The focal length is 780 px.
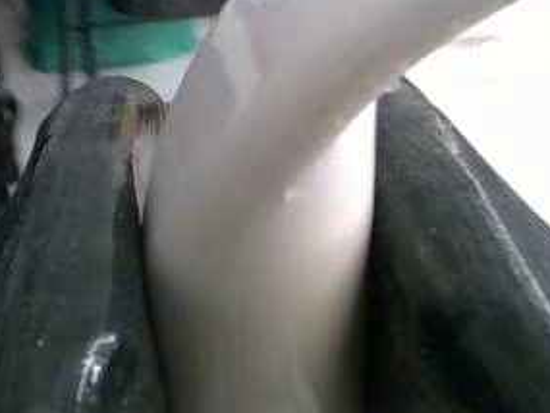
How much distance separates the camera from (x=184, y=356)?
2.79 inches

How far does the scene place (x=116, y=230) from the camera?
7.0 centimetres

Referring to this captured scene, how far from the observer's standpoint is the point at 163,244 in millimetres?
68

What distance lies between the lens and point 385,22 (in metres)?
0.086

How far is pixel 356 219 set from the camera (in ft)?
0.222
